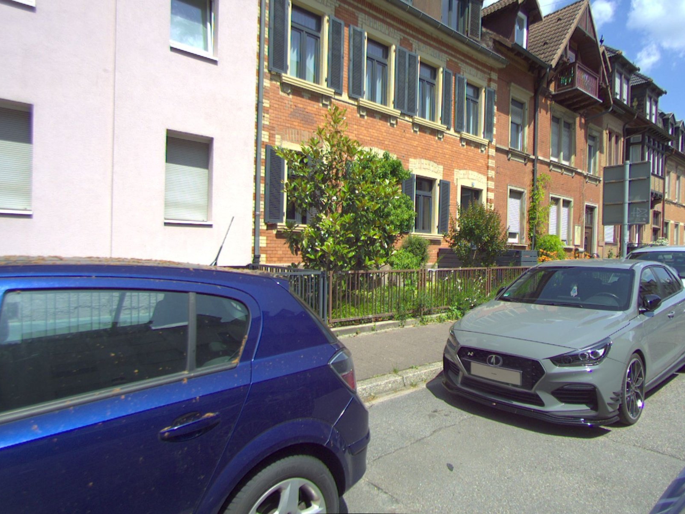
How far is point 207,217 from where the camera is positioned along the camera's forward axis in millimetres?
8673

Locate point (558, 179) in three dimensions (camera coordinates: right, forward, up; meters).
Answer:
(8.90, 17.08, 3.06)

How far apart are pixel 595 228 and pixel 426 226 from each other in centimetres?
1177

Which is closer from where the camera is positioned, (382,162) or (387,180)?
(382,162)

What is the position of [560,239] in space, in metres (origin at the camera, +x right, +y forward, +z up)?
(8.62, 16.42, 0.68)

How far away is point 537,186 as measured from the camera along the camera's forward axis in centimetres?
1600

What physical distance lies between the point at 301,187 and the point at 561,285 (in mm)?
4290

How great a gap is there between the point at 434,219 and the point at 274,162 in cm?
554

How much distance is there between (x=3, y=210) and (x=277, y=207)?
15.1 ft

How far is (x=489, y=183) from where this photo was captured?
563 inches

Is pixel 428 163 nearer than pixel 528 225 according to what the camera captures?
Yes

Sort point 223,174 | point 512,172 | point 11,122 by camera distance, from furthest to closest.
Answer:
1. point 512,172
2. point 223,174
3. point 11,122

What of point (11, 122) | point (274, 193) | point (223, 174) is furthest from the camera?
point (274, 193)

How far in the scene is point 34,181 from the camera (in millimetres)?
6871

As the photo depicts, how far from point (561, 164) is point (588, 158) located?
3.02m

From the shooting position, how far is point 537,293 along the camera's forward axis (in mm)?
4878

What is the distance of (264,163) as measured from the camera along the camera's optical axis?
30.1ft

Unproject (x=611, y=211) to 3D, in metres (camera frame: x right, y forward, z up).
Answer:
(9.58, 14.71, 1.55)

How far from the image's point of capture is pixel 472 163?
13730 mm

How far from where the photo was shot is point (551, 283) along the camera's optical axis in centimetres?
591

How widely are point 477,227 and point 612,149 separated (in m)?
15.9

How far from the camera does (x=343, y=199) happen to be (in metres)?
7.30

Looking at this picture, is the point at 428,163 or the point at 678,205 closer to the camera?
the point at 428,163
